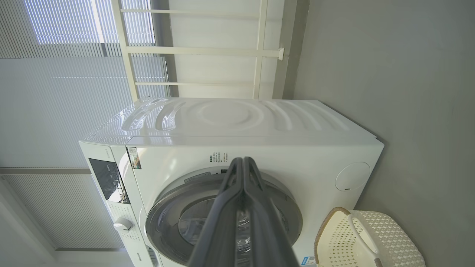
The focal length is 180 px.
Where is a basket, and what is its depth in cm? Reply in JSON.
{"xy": [386, 241], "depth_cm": 38.2}
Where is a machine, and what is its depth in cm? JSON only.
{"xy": [259, 122], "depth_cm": 54.0}
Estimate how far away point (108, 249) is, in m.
1.852
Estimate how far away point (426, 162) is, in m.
0.377
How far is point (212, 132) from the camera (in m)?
0.482
